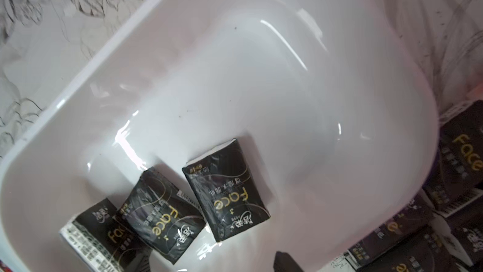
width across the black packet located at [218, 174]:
4.4cm.
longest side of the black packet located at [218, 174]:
6.4cm.
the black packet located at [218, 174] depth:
15.5cm.
